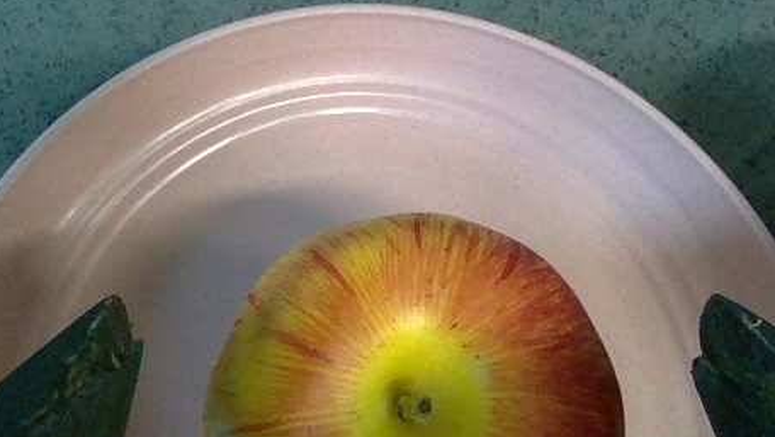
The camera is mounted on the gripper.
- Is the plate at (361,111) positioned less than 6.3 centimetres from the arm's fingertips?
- nope
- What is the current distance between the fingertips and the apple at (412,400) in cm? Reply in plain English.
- The apple at (412,400) lies roughly 1.4 centimetres from the fingertips.
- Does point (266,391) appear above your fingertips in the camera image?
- Nope.
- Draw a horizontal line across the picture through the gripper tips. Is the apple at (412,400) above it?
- Nope.
